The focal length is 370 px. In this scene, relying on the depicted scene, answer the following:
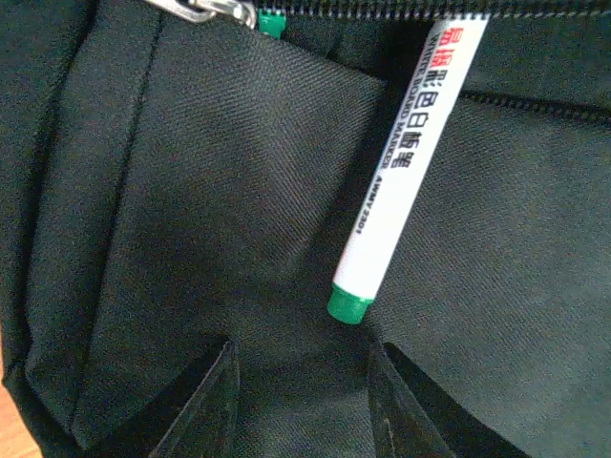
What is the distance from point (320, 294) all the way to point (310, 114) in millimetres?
45

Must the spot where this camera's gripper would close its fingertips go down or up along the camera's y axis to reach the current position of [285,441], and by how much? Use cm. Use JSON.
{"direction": "down", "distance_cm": 2.2}

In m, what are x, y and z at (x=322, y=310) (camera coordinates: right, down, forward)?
(0.005, 0.021, 0.099)

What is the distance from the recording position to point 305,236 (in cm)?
9.4

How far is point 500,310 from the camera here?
0.10 meters

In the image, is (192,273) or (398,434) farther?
(192,273)

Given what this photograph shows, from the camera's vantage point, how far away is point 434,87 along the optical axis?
0.08m

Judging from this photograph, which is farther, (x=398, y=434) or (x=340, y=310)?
(x=340, y=310)

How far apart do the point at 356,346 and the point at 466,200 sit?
1.97 inches

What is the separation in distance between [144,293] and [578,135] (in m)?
0.13

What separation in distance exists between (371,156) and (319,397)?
0.07 m

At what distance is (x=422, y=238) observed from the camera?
3.95 inches

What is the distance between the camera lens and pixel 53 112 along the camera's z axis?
0.270 ft

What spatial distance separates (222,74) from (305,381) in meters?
0.08

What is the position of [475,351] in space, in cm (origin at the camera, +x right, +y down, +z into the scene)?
(5.0, 3.5, 10.6)

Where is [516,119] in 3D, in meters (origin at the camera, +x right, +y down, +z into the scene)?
(0.059, -0.031, 0.102)

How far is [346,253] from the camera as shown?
3.45 inches

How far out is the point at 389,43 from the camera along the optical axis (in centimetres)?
9.0

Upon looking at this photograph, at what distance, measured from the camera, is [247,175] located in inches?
3.44

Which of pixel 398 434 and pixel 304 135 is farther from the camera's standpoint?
pixel 304 135

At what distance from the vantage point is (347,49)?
0.293ft

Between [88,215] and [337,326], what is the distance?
0.07 m

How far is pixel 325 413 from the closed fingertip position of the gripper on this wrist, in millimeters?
17

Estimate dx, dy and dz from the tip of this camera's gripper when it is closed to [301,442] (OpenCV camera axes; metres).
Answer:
(-0.001, 0.023, 0.005)

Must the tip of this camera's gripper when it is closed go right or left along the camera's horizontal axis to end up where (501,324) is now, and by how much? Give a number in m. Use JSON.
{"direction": "right", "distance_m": 0.056}
